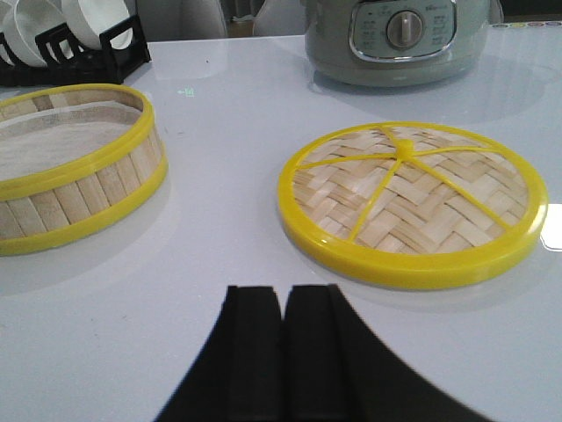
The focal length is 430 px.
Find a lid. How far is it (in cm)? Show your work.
Location: (412, 200)
Opposite edges: (278, 190), (543, 220)
Size in pixels = √((543 - 278)² + (220 - 190)²) = 267 px
Physical size ≈ 20.2 cm
Distance from the camera = focal length · physical size / size in pixels = 430 · 20.2 / 267 = 32.5 cm
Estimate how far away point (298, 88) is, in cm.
61.2
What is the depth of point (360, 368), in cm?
7.8
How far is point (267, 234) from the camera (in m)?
0.361
